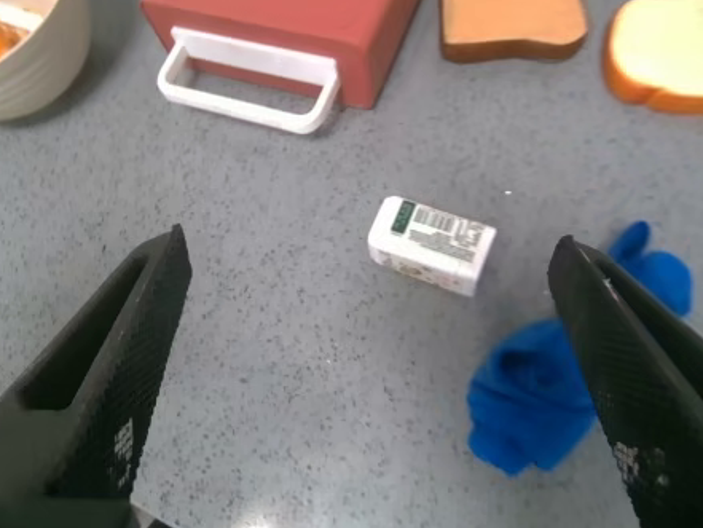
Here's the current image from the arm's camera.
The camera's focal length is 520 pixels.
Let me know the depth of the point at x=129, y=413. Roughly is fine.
Somewhere near 0.09 metres.
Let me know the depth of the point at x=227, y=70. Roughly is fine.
Somewhere near 0.47 metres.
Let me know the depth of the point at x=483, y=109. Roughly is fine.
Somewhere near 0.44 metres.
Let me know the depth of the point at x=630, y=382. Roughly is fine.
Somewhere near 0.09 metres.
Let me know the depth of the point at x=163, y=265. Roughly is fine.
Somewhere near 0.10 metres.
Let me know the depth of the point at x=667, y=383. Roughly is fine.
Somewhere near 0.08 metres.
